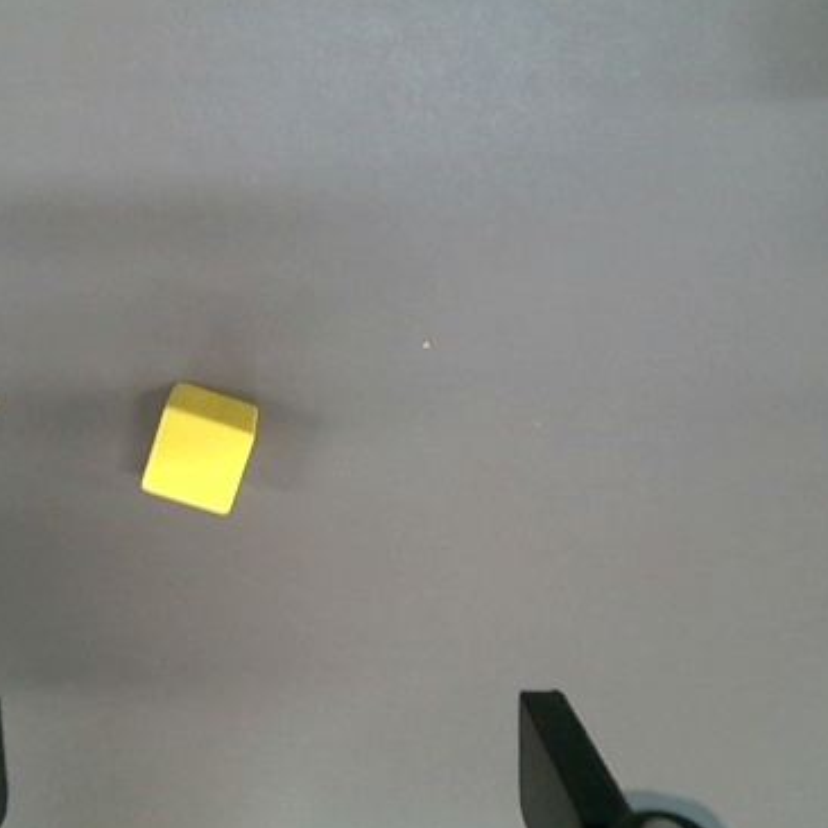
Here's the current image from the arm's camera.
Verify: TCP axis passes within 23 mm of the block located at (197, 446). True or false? False.
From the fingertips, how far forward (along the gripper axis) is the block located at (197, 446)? Around 12 in.
